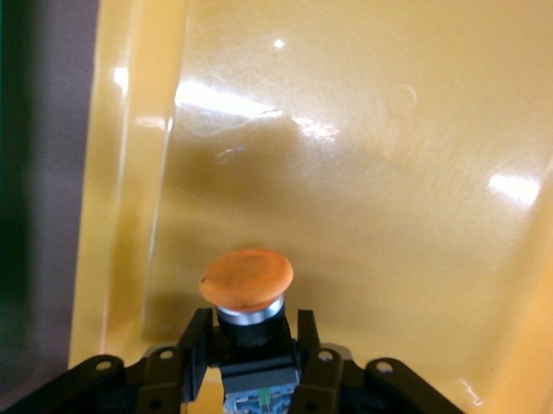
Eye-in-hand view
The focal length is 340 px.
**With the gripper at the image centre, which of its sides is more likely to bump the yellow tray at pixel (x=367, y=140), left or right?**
right

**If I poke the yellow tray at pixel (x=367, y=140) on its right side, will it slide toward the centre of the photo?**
yes

